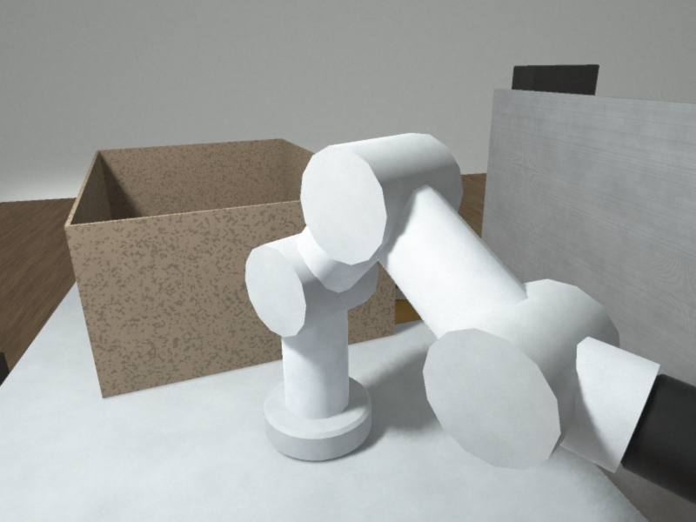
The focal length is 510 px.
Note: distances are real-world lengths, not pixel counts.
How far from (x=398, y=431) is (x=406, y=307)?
1.010 feet

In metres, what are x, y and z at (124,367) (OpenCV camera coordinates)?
(-0.273, 0.130, 0.620)

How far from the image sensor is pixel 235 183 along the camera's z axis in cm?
119.1

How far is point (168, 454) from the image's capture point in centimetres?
53.2

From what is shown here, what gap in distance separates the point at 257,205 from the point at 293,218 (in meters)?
0.049

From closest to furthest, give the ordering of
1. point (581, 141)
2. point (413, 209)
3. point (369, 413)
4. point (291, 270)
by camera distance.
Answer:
point (413, 209) < point (291, 270) < point (369, 413) < point (581, 141)

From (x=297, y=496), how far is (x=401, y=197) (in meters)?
0.303

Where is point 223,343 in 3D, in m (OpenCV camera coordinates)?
(-0.162, 0.107, 0.659)

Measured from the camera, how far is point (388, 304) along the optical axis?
29.04 inches

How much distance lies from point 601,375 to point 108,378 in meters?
0.552

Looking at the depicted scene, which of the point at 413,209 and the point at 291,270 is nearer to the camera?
the point at 413,209

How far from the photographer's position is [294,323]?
465 mm

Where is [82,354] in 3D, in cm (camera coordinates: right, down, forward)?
(-37.9, 13.3, 72.3)

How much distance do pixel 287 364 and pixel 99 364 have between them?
0.252 metres

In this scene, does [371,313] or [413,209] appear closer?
[413,209]

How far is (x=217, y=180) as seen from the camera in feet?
3.850

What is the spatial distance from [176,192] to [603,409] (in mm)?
1046

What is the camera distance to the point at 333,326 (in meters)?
0.498

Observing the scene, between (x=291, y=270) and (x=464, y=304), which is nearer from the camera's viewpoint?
(x=464, y=304)

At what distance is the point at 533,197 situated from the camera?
1.139 metres

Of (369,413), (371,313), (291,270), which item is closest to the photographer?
(291,270)

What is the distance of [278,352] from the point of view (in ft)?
2.280

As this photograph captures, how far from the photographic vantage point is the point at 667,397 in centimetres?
27.4
